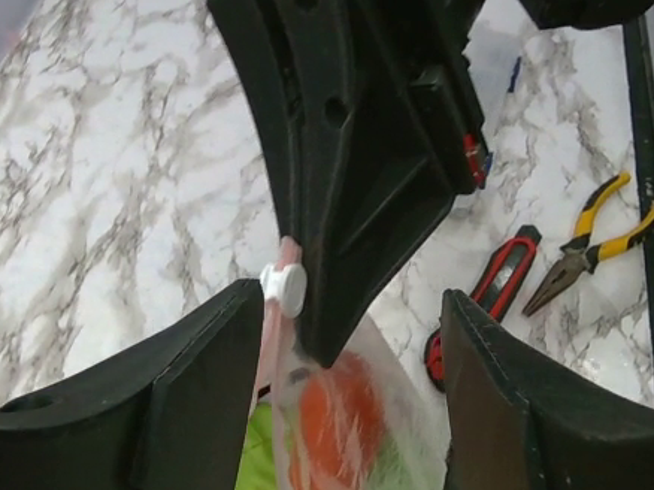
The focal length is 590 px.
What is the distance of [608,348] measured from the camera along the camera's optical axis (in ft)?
1.450

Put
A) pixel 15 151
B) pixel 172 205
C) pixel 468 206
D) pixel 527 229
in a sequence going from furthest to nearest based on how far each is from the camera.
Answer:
pixel 15 151 > pixel 172 205 > pixel 468 206 > pixel 527 229

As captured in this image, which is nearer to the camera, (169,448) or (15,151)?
(169,448)

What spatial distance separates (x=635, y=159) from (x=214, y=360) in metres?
0.524

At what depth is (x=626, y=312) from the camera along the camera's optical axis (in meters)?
0.453

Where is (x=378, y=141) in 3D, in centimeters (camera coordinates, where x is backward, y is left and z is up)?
(-20.3, -1.8, 3.6)

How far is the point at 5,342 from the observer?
1.739ft

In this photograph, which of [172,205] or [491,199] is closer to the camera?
[491,199]

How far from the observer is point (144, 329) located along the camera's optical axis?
1.688 feet

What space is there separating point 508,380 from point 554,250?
1.433 feet

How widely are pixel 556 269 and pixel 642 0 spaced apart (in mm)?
265

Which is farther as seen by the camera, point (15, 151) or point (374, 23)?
point (15, 151)

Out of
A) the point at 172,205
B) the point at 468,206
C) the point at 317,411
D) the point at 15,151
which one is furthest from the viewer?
the point at 15,151

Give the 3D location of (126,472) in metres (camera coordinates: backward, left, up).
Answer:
(-0.070, 0.023, -0.026)

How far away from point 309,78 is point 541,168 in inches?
16.07

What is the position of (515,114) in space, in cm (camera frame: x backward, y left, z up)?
(-56.4, -18.7, 13.0)

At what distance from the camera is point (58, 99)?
2.200 ft

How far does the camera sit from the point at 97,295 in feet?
1.767

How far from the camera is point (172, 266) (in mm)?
540

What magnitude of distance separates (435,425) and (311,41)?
339 mm

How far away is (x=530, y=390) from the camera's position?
81 mm

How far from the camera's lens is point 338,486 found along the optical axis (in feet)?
0.748

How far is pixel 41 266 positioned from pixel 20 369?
99 mm
